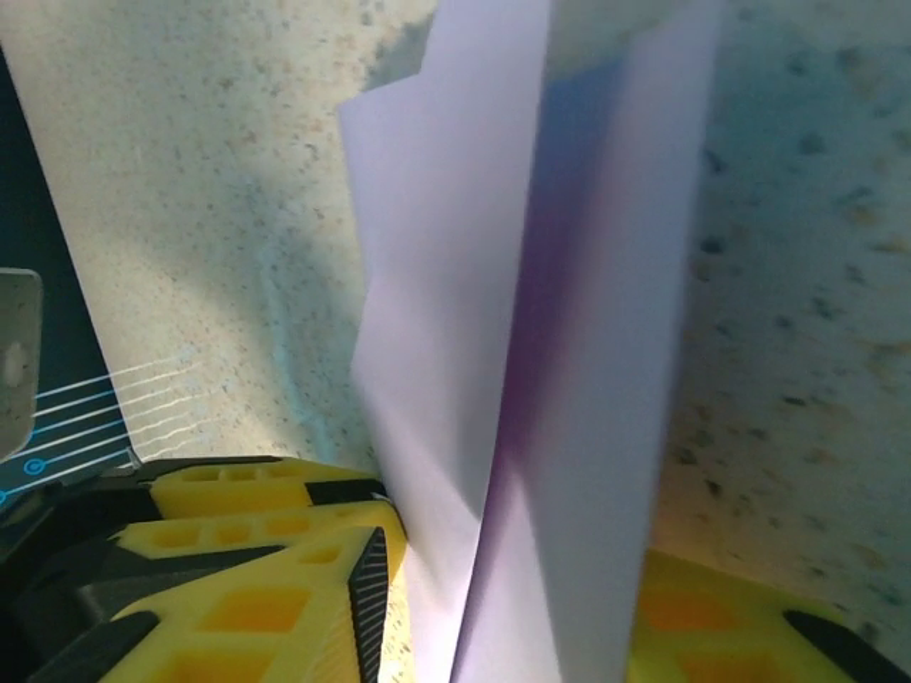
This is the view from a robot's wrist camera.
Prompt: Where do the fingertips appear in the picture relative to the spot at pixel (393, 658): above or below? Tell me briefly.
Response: The fingertips appear above the spot at pixel (393, 658) in the picture.

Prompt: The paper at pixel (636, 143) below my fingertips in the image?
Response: No.

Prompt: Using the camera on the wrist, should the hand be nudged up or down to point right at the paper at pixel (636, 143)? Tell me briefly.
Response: Up, in its own frame.

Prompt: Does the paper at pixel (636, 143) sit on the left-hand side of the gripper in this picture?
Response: no

